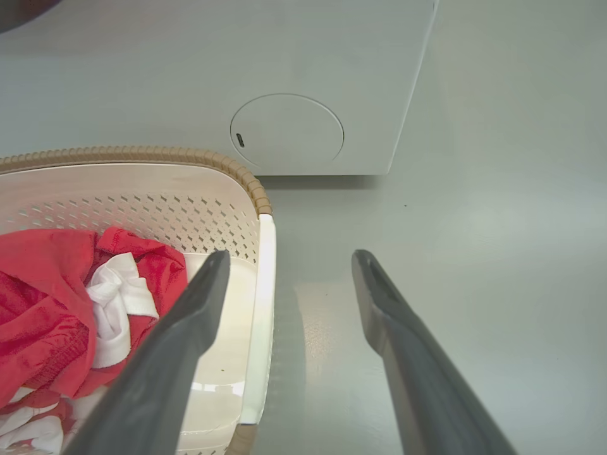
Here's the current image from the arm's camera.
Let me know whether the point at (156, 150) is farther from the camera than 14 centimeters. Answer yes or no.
yes
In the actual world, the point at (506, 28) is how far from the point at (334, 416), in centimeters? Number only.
62.6
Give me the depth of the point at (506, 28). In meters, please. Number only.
0.513
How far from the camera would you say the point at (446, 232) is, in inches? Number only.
13.5
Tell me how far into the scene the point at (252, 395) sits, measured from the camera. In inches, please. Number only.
5.4
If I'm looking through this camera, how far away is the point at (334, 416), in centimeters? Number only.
26.2
